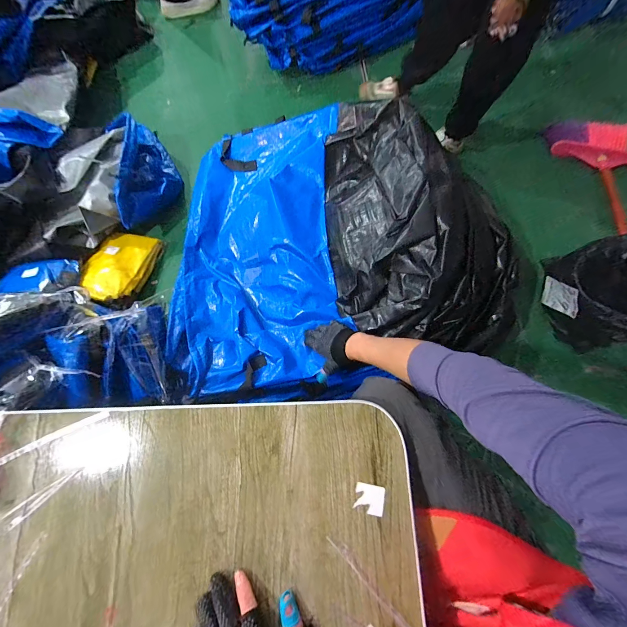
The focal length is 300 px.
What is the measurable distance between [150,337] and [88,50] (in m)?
1.333

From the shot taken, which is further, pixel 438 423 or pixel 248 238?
pixel 248 238

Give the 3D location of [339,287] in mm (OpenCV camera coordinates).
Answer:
(65, -66, 750)

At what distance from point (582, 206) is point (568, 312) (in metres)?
0.435

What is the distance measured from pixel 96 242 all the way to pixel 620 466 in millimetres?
1184

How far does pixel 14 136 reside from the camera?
0.933 metres

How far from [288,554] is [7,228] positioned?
117.1 cm

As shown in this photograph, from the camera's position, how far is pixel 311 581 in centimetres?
32.9

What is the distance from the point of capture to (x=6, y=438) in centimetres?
39.6

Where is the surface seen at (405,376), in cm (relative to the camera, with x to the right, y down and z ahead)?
(13.4, 9.1, 43.5)

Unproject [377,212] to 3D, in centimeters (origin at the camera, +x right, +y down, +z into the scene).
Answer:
(14.4, -22.8, 67.5)

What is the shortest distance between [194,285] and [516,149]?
4.148 feet

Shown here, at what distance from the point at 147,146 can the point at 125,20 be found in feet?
2.215

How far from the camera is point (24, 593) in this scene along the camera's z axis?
344 mm

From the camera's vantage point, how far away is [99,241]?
0.936 meters

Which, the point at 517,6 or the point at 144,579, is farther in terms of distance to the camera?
the point at 517,6

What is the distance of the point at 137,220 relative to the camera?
967mm

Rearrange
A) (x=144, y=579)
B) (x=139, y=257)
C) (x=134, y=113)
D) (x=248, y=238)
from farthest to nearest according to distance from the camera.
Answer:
1. (x=134, y=113)
2. (x=139, y=257)
3. (x=248, y=238)
4. (x=144, y=579)

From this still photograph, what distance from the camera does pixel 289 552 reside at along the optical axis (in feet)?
1.108

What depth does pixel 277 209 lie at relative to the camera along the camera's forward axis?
0.782 meters

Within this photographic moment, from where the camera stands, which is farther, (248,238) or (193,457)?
(248,238)

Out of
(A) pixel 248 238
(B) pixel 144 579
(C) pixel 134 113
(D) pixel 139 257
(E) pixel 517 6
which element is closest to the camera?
(B) pixel 144 579

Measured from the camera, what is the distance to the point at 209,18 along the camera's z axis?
1290 millimetres
